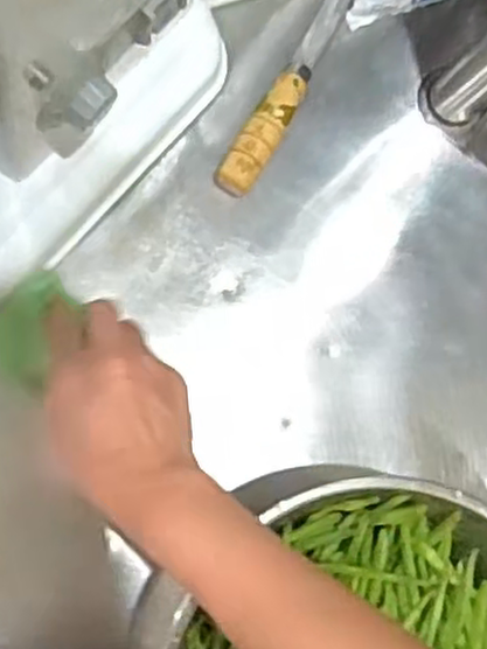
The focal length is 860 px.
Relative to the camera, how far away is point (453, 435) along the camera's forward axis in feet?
1.934

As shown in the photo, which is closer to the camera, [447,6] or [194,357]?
[194,357]

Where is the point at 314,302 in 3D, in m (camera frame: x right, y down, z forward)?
(0.048, -0.014, 0.587)

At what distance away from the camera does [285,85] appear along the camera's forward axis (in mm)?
572

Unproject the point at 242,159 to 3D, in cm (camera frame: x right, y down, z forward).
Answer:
(-0.1, -10.5, 55.5)

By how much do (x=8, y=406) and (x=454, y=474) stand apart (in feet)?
0.983

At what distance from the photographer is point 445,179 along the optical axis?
61.2cm

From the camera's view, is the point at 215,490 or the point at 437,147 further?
the point at 437,147

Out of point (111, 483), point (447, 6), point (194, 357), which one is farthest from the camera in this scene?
point (447, 6)

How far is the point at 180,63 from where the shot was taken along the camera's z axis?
0.539m

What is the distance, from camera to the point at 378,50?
23.83 inches

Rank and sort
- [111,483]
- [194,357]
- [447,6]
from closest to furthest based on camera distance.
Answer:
[111,483] → [194,357] → [447,6]

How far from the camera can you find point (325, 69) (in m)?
0.595

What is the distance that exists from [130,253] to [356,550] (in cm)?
23.5

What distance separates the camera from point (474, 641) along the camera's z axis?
0.536 m

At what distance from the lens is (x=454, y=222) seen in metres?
0.611

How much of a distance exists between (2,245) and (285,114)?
0.664 ft

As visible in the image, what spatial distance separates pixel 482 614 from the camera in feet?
1.761

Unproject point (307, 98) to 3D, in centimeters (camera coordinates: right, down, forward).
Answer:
(4.3, -15.2, 59.0)

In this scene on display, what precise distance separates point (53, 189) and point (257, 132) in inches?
5.45

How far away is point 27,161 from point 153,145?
0.282 feet

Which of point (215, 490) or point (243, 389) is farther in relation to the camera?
point (243, 389)

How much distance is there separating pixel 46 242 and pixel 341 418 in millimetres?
226
